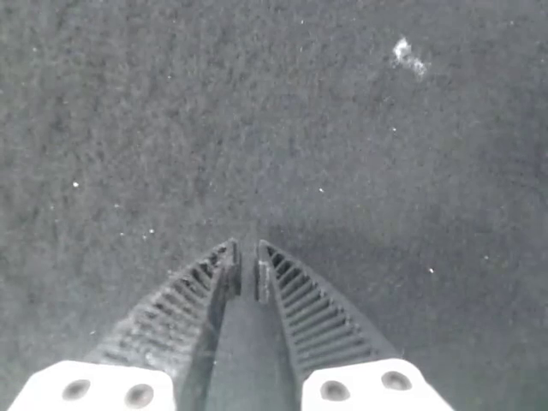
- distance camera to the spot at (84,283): 0.136 m
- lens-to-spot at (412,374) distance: 0.075 m
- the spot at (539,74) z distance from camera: 0.144 m
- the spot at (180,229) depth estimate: 0.137 m
